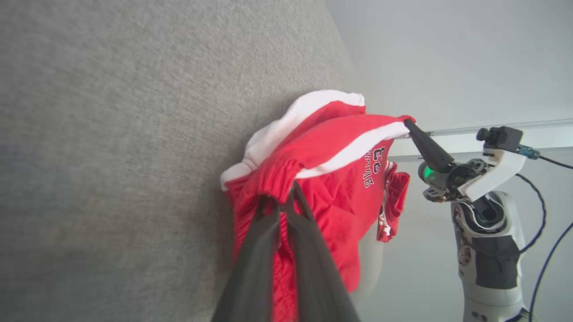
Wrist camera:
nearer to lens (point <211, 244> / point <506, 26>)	Point <211, 244>
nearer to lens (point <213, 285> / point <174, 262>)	Point <174, 262>
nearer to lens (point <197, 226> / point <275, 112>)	Point <197, 226>
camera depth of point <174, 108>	0.107 m
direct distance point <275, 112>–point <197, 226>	0.114 m
